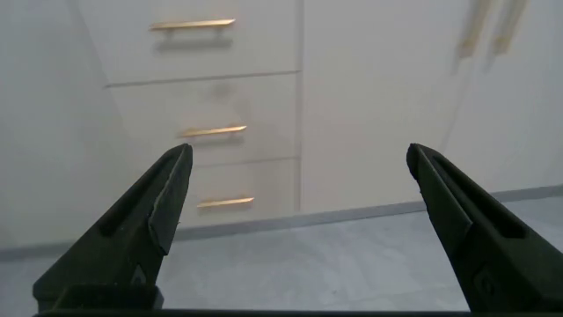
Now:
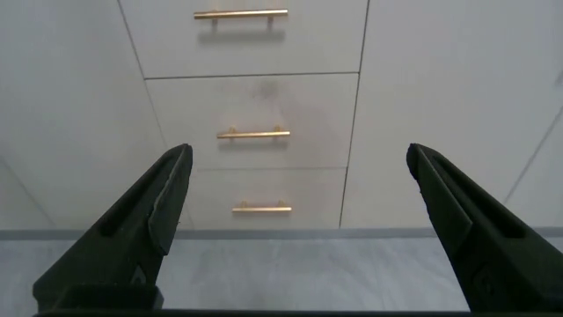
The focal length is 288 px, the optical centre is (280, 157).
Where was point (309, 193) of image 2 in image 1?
[267, 183]
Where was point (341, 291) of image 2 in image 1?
[304, 269]
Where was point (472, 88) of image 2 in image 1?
[390, 81]
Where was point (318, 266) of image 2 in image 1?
[281, 251]
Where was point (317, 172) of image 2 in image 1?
[272, 163]
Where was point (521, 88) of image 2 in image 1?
[426, 79]
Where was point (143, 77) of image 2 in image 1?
[106, 85]
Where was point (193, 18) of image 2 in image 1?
[150, 29]
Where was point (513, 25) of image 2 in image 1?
[411, 30]
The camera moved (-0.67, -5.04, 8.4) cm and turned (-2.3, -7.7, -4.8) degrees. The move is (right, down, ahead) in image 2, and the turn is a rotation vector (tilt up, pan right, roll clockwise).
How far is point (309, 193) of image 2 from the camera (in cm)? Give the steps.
Match in image 1: (267, 183)
Lens distortion: small
Corrected for the turn = (267, 183) rotated by (2.3, 7.7, 4.8) degrees = (304, 172)
Disparity in y = 172 - 193 = -21 px
Pixels from centre = 172 - 157 = 15 px
Depth = (focal length * move down - pixels from centre * move ahead) / disparity = (288 * (-5.04) - 15 * 8.4) / (-21) = (-1451.52 - 126) / (-21) = -1577.52 / (-21) = 75.1 cm
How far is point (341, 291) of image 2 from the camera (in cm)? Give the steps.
Match in image 1: (304, 269)
Lens distortion: small
Corrected for the turn = (304, 269) rotated by (2.3, 7.7, 4.8) degrees = (334, 261)
Disparity in y = 261 - 291 = -30 px
Pixels from centre = 261 - 157 = 104 px
Depth = (focal length * move down - pixels from centre * move ahead) / disparity = (288 * (-5.04) - 104 * 8.4) / (-30) = (-1451.52 - 873.6) / (-30) = -2325.12 / (-30) = 77.5 cm
